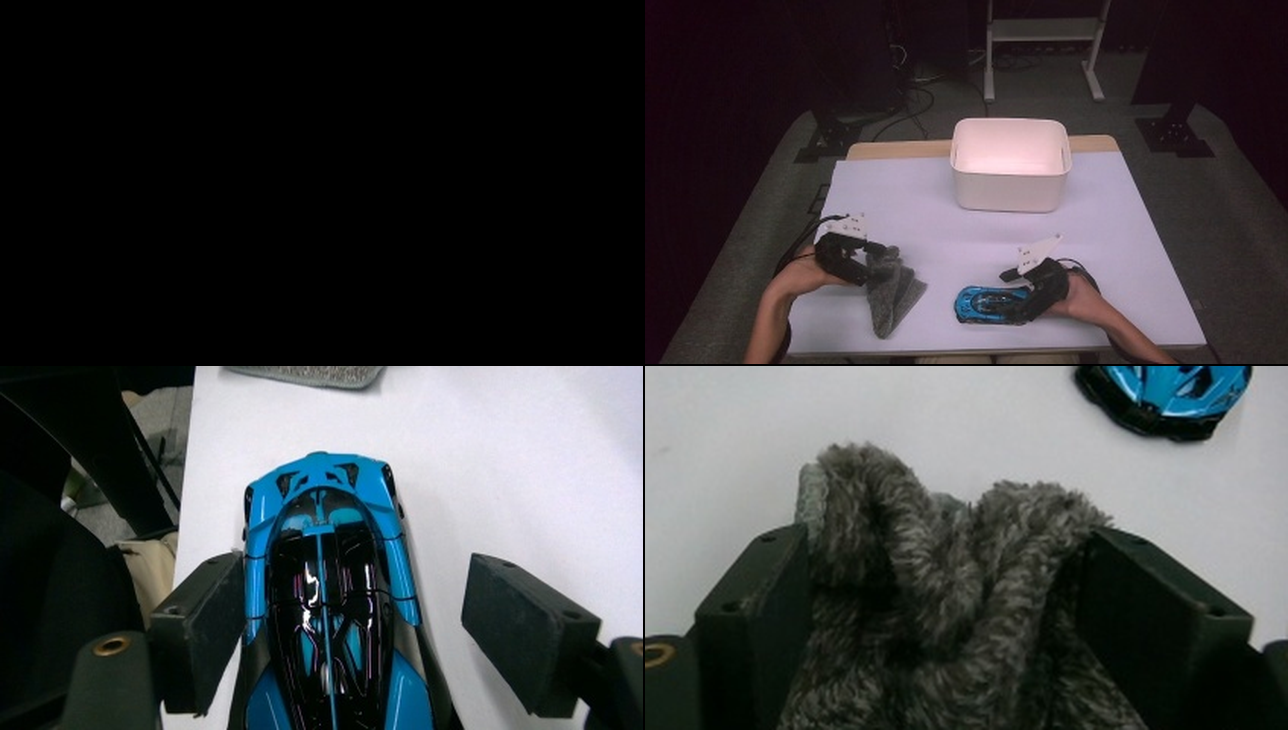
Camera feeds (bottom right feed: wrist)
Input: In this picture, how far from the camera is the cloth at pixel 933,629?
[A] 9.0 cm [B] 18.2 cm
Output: A
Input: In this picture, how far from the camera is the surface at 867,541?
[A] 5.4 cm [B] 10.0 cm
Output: B
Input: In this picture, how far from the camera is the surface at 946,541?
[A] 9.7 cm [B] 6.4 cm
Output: A
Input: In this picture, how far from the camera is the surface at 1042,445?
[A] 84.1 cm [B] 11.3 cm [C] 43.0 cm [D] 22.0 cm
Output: D
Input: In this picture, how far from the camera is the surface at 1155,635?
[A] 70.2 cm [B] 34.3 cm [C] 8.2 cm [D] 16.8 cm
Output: C
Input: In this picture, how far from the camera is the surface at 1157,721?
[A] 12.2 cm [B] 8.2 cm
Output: B
